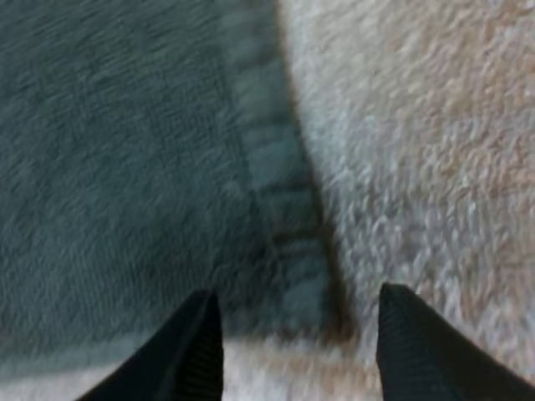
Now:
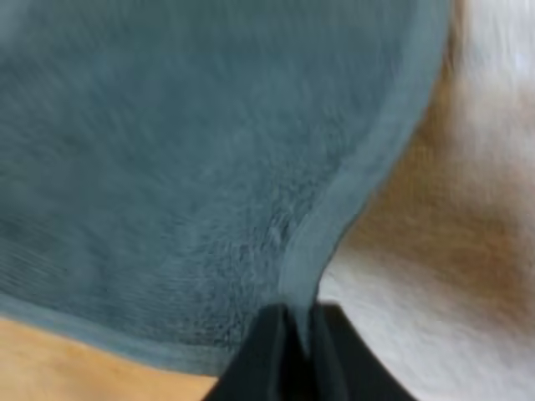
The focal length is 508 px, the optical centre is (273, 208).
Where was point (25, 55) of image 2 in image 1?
out of view
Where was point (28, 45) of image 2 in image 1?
out of view
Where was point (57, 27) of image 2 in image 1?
out of view
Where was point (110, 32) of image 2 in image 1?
out of view
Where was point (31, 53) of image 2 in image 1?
out of view
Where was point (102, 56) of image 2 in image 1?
out of view
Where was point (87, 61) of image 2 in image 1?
out of view
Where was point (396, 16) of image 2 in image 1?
out of view
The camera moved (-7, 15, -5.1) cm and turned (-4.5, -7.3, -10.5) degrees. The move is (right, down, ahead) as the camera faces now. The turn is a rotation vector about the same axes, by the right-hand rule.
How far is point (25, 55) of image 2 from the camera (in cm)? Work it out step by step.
Same point in image 1: out of view, so can't triangulate
Depth ≈ 31.3 cm
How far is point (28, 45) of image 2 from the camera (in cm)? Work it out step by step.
Same point in image 1: out of view, so can't triangulate
Depth ≈ 31.3 cm
